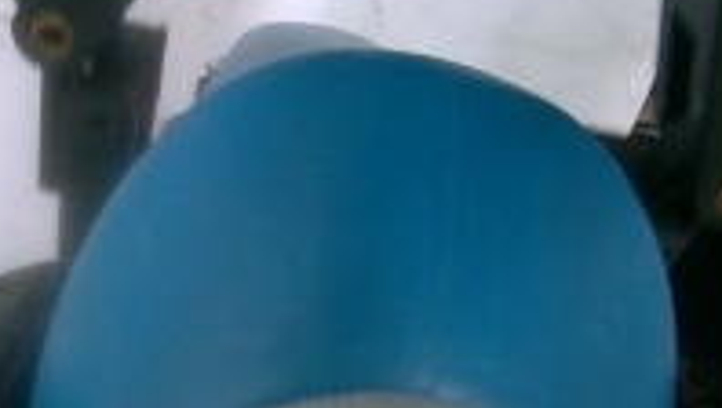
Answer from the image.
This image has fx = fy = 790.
**Question:** camera to pixel [140, 358] longer than camera to pixel [107, 125]? Yes or no?
**Answer:** No

**Question:** Give me the depth of pixel [195, 231]. (in m) No need to be exact. Tell me briefly.
**Answer:** Pixel [195, 231] sits 0.06m from the camera.

**Question:** Which one is closer up, pixel [238, 358] or pixel [610, 107]? Use a full sentence.
**Answer:** Pixel [238, 358] and pixel [610, 107] differ in depth, and the closer of them is pixel [238, 358].

**Question:** Depth of pixel [417, 169] from the viewer? (in m) No need to be exact. Use a full sentence.
**Answer:** As far as I can tell, pixel [417, 169] is 0.06m from the camera.

**Question:** Along the viewing direction, how far away is pixel [366, 158]? (in m) No need to be exact. Tell me briefly.
**Answer:** Pixel [366, 158] sits 0.06m from the camera.

**Question:** Estimate, in the real 3D scene, the distance from pixel [140, 358] to pixel [107, 125]. (in m) No need to be exact. Use a full sentence.
**Answer:** The segment joining pixel [140, 358] and pixel [107, 125] has a length of 0.03m.

